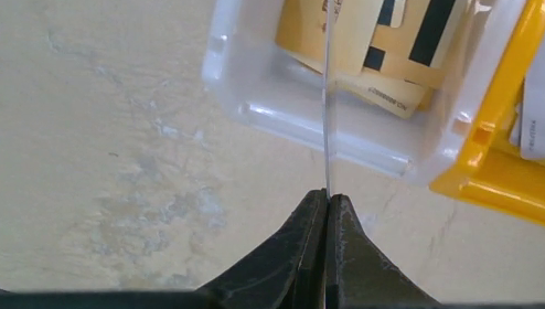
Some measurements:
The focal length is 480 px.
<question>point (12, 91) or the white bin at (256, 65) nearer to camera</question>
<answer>white bin at (256, 65)</answer>
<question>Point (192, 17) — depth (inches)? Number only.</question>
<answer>11.6</answer>
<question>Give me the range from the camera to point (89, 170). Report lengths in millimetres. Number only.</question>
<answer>366</answer>
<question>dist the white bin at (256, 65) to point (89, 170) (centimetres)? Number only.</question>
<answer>17.0</answer>
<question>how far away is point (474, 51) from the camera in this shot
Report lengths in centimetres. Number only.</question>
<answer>18.5</answer>
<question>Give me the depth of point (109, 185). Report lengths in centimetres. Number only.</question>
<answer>36.7</answer>
